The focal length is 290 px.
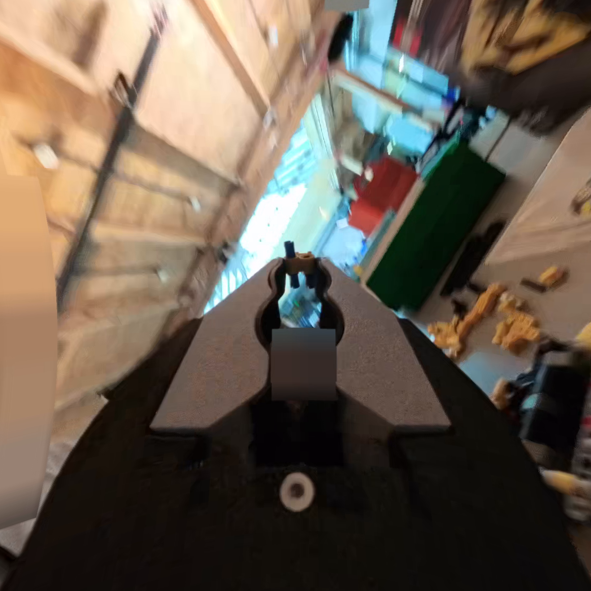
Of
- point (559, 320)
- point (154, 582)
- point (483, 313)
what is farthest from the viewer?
point (483, 313)

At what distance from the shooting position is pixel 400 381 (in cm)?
7.3

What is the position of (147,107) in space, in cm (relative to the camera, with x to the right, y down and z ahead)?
(-152.4, -195.2, 305.6)

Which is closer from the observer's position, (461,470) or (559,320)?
(461,470)

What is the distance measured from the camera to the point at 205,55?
3.31 meters

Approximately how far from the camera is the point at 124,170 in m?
3.29

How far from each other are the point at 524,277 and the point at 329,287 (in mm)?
250

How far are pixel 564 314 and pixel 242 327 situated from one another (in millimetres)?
226

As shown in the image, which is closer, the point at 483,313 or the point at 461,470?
the point at 461,470

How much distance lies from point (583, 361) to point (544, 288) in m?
0.11

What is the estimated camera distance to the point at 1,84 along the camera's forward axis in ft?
6.65

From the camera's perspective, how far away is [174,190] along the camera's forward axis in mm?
4165

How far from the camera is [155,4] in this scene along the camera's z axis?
253.7cm

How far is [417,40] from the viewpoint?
38.8 cm

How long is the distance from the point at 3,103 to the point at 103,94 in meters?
0.73

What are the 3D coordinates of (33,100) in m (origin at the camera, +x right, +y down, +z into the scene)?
(-1.943, -1.452, 2.214)

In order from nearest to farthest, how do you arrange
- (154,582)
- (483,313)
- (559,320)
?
(154,582) < (559,320) < (483,313)

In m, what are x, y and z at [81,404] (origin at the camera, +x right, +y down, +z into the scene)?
(-3.327, 1.708, 4.656)

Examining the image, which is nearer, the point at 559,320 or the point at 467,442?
the point at 467,442

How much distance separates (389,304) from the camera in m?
0.49

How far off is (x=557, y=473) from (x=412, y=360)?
0.10 metres

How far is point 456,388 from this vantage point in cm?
7.1

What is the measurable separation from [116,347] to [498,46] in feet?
18.32
